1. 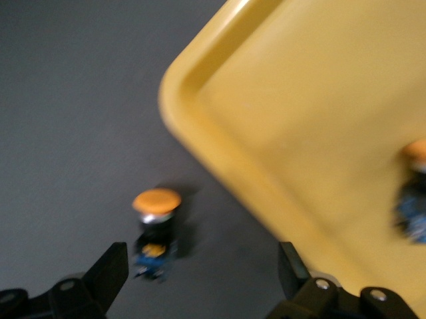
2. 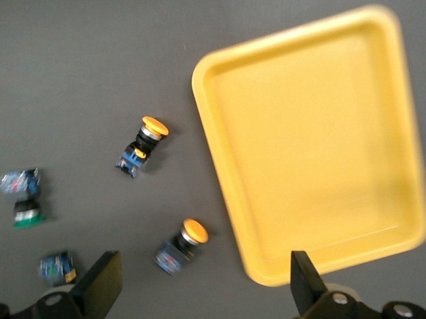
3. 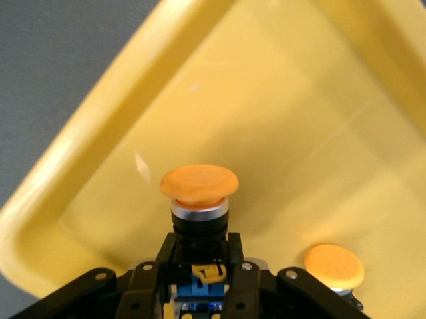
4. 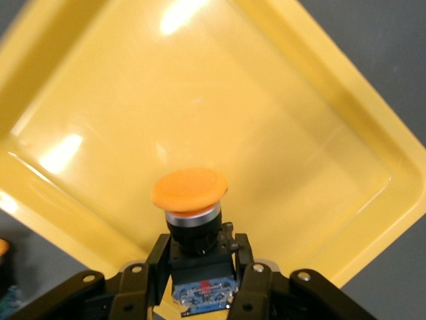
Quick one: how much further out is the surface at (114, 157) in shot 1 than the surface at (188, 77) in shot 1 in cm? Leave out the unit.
4.9
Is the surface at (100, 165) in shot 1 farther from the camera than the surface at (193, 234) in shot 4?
yes
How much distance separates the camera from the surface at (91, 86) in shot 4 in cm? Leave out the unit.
21.2
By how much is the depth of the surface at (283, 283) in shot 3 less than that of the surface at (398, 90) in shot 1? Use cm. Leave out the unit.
10.1
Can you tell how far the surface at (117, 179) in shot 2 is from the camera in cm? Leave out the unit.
41.8
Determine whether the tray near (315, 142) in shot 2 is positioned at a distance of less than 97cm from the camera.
yes
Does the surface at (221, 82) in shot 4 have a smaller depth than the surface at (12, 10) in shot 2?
yes
